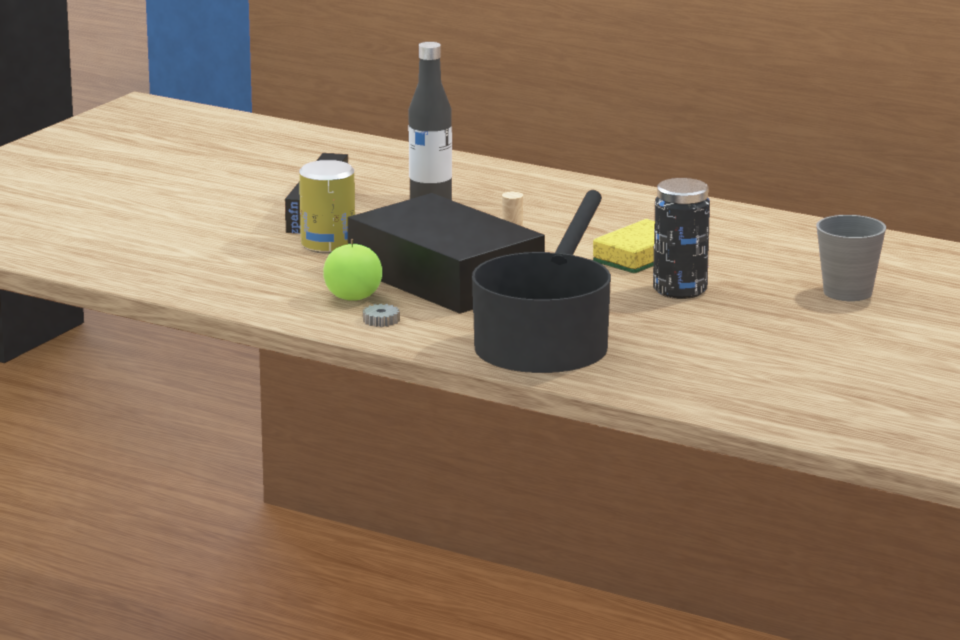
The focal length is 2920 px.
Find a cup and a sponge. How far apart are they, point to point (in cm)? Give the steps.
Cup: at (849, 255), depth ~ 372.8 cm
Sponge: at (627, 247), depth ~ 385.8 cm
Difference in the image plane ~ 27.7 cm
Depth difference = 385.8 - 372.8 = 13.0 cm
Straight-line distance = sqrt(difference in the image plane**2 + depth difference**2) = sqrt(27.7**2 + 13.0**2) = 30.6 cm
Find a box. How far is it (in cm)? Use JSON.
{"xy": [437, 246], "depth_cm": 374.0}
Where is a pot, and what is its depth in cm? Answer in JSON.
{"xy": [552, 322], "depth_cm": 351.0}
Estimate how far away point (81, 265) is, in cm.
388.7
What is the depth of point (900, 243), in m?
3.966
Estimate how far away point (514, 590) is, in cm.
488.9
